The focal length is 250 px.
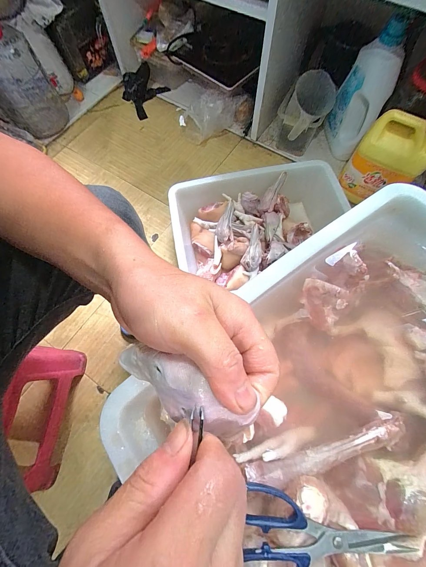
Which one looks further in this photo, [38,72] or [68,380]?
[38,72]

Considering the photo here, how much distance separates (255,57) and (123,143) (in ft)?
1.76

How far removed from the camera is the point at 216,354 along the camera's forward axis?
12.5 centimetres

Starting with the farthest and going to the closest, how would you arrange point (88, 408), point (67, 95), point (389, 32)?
point (67, 95) → point (88, 408) → point (389, 32)

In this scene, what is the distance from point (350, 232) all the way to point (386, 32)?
511 mm

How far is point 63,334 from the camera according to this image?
2.433ft

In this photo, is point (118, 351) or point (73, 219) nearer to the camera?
point (73, 219)

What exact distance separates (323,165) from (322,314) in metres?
0.50

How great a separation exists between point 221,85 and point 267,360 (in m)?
0.89

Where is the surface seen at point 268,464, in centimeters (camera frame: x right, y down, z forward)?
(6.5, 21.2, 28.8)

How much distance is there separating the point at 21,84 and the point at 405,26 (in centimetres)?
107.6

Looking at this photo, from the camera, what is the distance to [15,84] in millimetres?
810

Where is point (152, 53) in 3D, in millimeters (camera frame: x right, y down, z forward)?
(-193, -735, 785)

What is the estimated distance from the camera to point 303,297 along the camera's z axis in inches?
13.98

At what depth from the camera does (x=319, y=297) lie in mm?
351

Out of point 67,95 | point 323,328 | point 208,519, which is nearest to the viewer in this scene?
point 208,519

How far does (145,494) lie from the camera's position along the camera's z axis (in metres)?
0.11

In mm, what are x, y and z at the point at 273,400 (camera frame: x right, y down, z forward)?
(74, 142, 299)

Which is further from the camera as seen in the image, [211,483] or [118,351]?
[118,351]

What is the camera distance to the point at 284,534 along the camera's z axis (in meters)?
0.26

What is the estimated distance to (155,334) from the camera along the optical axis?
0.13 metres

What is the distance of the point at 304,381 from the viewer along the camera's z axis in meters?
0.35

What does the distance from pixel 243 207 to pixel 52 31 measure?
0.78 m
